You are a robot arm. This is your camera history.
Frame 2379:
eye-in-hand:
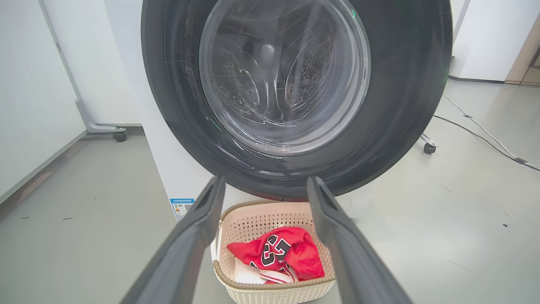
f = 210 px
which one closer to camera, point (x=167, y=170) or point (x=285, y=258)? Point (x=285, y=258).
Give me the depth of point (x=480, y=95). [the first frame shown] 217.4 cm.
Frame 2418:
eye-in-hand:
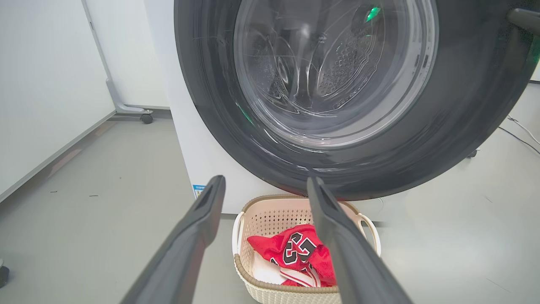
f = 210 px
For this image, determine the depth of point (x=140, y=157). 88.2 cm.
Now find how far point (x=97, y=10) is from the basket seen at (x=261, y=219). 111.4 cm.
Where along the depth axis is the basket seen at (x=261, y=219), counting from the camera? 53.9 cm.
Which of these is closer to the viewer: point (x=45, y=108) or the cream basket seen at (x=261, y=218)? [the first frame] The cream basket seen at (x=261, y=218).
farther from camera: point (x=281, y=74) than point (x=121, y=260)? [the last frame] No.
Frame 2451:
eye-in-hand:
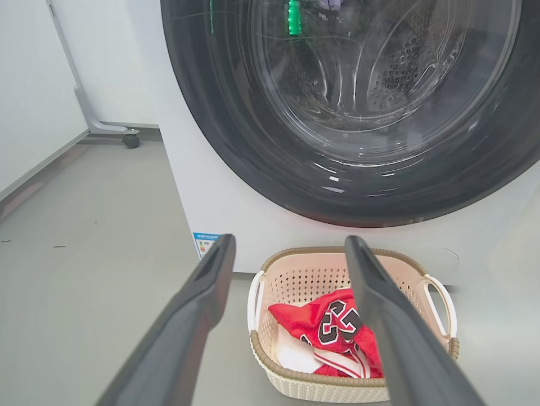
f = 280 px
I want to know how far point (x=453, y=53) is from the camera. 32.8 cm.
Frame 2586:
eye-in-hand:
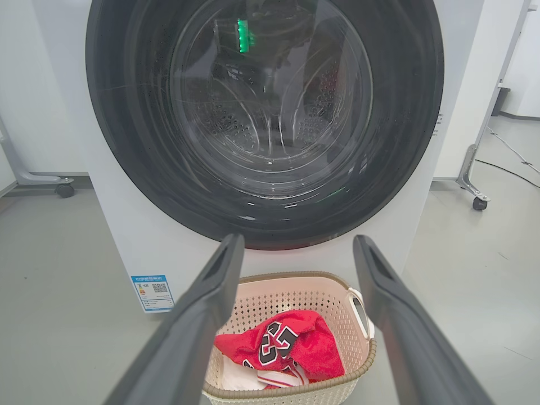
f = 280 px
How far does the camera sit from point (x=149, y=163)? 42.8 cm.
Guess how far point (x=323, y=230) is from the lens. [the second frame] 7.9 cm.
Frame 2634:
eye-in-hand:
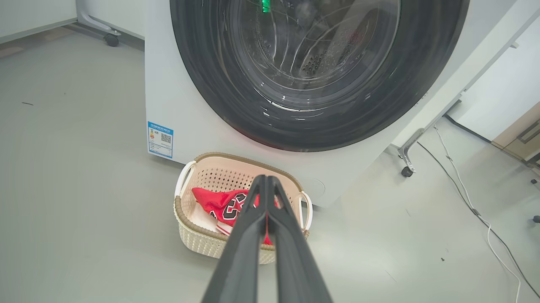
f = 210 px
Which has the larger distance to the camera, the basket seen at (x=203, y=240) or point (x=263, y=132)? Point (x=263, y=132).
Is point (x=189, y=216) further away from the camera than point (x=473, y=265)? No.
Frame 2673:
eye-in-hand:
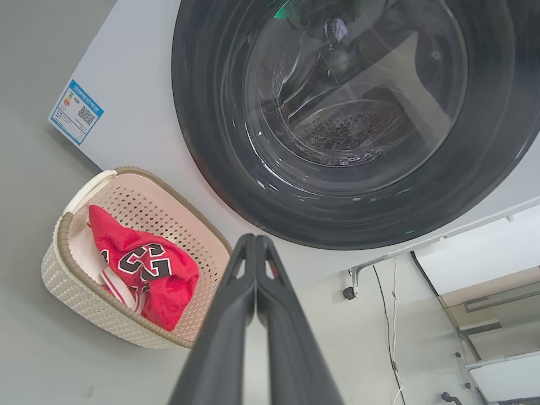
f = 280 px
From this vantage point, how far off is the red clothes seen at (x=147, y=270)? 39.5 cm.
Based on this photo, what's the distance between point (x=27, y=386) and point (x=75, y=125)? 40.8 cm.
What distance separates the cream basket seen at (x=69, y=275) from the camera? 29.7 cm.
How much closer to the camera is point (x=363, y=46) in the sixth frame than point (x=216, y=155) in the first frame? 7.0 cm.
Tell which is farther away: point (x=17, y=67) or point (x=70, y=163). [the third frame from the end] Point (x=70, y=163).
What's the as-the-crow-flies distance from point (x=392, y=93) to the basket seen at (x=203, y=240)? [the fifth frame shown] 45.1 cm.
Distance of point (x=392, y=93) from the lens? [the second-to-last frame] 38.1 cm.
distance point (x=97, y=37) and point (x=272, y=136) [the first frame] 94.4 cm.
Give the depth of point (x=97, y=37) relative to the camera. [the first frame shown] 83.6 cm.
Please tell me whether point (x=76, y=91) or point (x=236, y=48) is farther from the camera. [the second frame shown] Point (x=76, y=91).
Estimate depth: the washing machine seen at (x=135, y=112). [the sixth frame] 44.5 cm.
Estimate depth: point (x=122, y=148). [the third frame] 119.9 cm.
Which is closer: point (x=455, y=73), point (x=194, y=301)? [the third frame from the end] Point (x=194, y=301).
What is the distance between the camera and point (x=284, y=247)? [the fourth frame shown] 49.3 cm.
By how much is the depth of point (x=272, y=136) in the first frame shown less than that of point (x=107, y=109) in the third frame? 61.3 cm.
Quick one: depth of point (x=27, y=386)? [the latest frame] 31.3 cm.
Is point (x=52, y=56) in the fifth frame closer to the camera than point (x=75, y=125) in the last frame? No.
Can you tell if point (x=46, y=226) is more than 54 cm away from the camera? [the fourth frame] Yes.
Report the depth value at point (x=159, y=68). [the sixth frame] 40.3 cm.
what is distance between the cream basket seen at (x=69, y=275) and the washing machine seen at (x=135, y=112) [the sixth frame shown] 27.3 cm.
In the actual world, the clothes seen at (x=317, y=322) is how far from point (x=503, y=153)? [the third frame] 34.7 cm.
